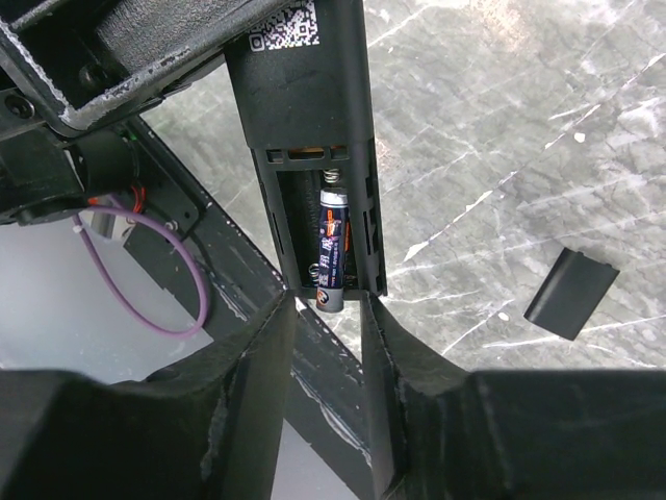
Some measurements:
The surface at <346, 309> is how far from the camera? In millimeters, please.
Approx. 375mm.
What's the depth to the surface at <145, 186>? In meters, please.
Approx. 0.400m.
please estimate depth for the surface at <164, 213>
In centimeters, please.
Approx. 40.3cm.
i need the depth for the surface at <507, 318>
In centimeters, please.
Approx. 32.5cm.
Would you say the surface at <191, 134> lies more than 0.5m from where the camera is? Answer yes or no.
No.
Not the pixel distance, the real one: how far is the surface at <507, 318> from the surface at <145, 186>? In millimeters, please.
Approx. 353mm.
